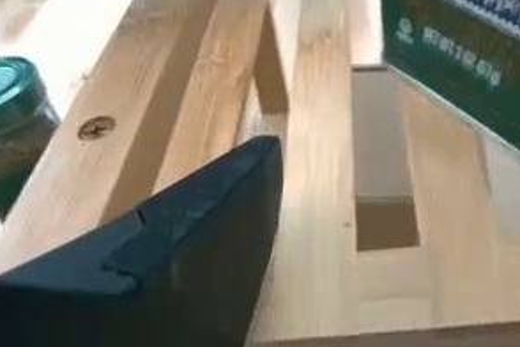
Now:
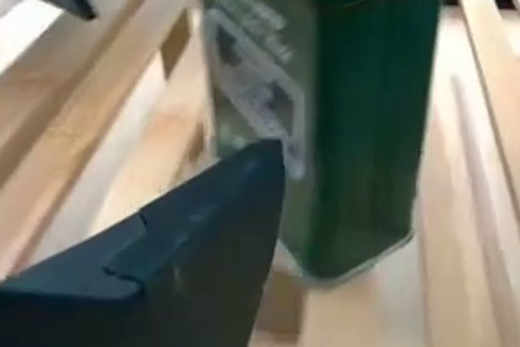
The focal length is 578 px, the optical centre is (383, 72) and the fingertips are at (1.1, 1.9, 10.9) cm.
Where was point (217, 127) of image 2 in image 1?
[388, 32]
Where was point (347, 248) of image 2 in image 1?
out of view
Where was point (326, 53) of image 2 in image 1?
out of view
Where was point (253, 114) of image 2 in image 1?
out of view
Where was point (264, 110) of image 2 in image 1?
out of view
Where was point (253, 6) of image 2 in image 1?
out of view
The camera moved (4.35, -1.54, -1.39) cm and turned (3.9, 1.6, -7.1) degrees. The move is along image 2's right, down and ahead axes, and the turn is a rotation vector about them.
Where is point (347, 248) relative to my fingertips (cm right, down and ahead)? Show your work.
In image 1: out of view, so can't triangulate
Estimated depth: about 12.5 cm
Right of the camera = (x - centre x) * depth / focal length = (347 - 383) * 12.5 / 578 = -0.8 cm
Down from the camera = (y - centre y) * depth / focal length = (248 - 72) * 12.5 / 578 = 3.8 cm
From the fingertips = (right, down, depth) - fingertips = (-0.8, 3.8, 12.5) - (1.1, 1.9, 10.9) = (-1.9, 1.9, 1.6) cm
Between the fingers? no
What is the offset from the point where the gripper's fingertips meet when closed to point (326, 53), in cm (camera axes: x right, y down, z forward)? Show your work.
In image 1: out of view, so can't triangulate
Estimated depth: about 9.8 cm
Right of the camera = (x - centre x) * depth / focal length = (326 - 383) * 9.8 / 578 = -1.0 cm
Down from the camera = (y - centre y) * depth / focal length = (53 - 72) * 9.8 / 578 = -0.3 cm
From the fingertips = (right, down, depth) - fingertips = (-1.0, -0.3, 9.8) - (1.1, 1.9, 10.9) = (-2.1, -2.2, -1.1) cm
Between the fingers? no
